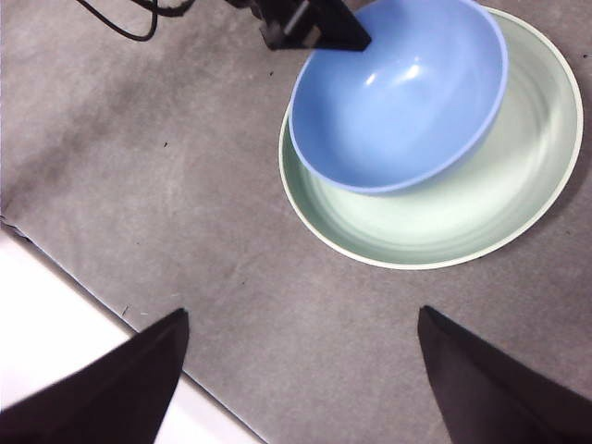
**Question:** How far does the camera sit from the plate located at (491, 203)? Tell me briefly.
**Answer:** The camera is 27.7 cm from the plate located at (491, 203).

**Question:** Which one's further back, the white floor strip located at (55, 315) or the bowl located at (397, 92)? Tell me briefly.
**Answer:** Probably the white floor strip.

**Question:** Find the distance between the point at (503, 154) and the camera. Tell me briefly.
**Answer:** It's about 28.5 cm away.

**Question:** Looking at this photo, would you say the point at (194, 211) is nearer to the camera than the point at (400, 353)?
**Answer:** Nope.

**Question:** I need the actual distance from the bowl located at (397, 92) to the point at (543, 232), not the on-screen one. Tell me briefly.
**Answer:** Somewhere around 13.7 cm.

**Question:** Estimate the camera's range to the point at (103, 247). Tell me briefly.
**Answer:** Somewhere near 39.1 cm.

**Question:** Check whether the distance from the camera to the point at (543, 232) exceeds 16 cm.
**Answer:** Yep.

